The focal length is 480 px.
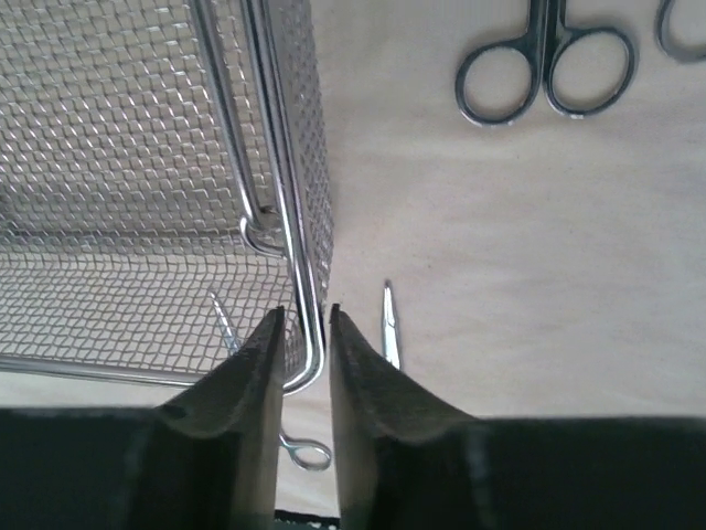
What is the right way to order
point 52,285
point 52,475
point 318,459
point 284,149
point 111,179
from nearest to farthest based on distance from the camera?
1. point 52,475
2. point 284,149
3. point 111,179
4. point 52,285
5. point 318,459

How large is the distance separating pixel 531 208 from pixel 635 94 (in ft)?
0.16

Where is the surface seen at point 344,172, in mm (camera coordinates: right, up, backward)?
(-4, 35, -184)

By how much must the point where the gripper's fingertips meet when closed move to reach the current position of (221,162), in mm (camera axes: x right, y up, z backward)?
(-39, 58, -39)

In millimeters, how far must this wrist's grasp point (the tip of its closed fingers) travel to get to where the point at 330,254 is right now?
52

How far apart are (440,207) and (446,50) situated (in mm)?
58

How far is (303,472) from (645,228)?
0.833ft

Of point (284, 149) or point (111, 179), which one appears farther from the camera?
point (111, 179)

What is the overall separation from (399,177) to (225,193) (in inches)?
2.87

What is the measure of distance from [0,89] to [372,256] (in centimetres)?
16.8

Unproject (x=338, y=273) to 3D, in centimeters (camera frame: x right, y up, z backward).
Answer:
(-0.7, -0.4, -21.5)

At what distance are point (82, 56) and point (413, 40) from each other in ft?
0.40

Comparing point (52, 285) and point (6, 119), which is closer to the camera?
point (6, 119)

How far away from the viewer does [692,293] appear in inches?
7.87

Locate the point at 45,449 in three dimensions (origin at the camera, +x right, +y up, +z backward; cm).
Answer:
(-2.1, -1.2, -3.0)

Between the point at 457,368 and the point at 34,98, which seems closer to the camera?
the point at 34,98

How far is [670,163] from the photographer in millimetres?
169

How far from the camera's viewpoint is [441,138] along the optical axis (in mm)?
173

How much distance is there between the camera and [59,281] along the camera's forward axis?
23.8cm

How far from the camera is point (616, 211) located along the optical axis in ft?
0.60

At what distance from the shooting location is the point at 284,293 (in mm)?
223

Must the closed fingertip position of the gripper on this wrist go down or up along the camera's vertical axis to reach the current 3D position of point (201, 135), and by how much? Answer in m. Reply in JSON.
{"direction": "up", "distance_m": 0.068}

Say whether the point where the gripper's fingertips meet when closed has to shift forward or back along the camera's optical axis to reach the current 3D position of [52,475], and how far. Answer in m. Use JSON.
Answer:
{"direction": "back", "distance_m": 0.119}

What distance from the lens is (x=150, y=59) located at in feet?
0.55

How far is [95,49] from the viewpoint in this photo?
0.543 ft

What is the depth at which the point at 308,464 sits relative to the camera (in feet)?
1.05

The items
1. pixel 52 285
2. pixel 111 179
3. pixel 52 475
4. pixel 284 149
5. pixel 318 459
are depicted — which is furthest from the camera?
pixel 318 459
